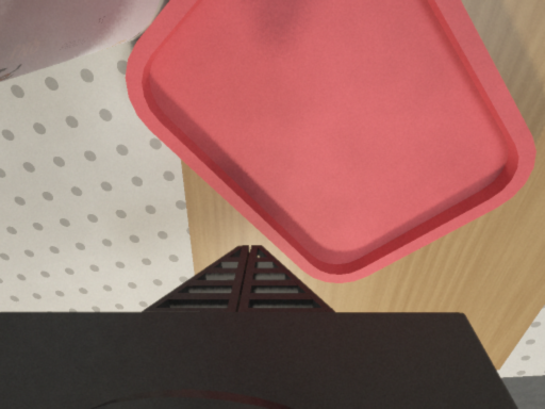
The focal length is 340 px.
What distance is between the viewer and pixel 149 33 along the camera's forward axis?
5.26 inches

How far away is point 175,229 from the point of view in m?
0.20

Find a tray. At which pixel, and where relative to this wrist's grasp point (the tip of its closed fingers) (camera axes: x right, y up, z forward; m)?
(334,120), offset (0.038, 0.057, 0.019)

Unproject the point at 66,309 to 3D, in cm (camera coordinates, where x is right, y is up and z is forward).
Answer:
(-15.2, -7.7, 24.9)

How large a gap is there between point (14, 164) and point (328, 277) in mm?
186

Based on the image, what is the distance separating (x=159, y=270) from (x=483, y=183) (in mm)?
195

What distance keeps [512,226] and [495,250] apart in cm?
1.8

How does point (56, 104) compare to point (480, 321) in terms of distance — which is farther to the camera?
point (480, 321)

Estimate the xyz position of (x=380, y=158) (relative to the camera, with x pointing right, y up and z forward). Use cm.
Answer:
(5.3, 2.3, 16.5)

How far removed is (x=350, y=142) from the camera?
16.2cm

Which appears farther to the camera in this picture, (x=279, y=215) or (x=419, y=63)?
(x=279, y=215)

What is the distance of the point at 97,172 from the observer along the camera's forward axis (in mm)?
184

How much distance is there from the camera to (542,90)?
14.7cm

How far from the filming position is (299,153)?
0.547 ft

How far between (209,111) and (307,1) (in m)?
0.06

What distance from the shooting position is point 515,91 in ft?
0.48

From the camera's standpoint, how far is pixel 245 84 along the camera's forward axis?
150 millimetres

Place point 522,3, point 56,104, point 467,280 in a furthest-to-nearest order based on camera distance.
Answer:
point 467,280 → point 56,104 → point 522,3
